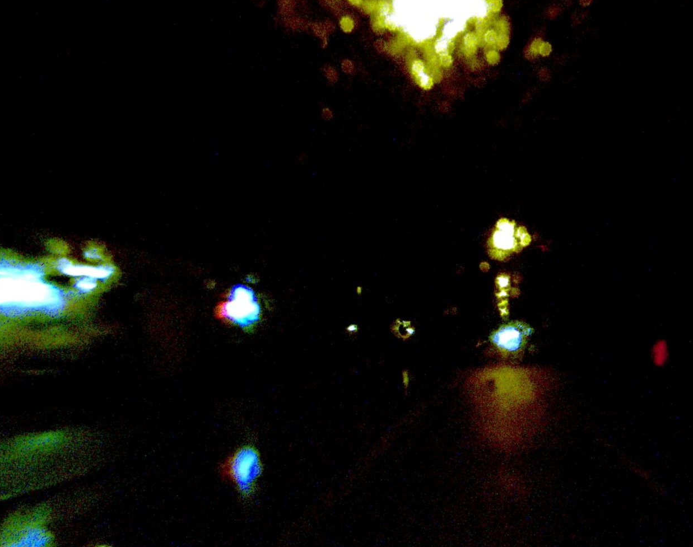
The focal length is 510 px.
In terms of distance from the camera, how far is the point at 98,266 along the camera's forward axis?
1158cm

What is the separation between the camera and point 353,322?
3881 centimetres

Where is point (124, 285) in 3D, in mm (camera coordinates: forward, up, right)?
(14907, -394, -5230)

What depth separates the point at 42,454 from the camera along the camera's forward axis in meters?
8.48

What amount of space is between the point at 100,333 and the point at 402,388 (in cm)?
818

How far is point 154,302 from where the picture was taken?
1579 cm

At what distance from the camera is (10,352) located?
12.2 m

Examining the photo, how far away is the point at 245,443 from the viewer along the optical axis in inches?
382

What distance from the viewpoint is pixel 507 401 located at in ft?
34.3

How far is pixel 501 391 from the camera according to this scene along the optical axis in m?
12.7

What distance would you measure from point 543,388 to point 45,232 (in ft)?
35.8

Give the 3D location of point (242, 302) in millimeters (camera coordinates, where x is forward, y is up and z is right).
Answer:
(19266, -1049, -3232)

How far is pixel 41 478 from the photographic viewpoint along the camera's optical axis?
720 centimetres

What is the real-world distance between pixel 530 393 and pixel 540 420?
12.8ft

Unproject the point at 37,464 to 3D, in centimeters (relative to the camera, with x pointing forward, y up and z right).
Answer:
(787, -260, -391)
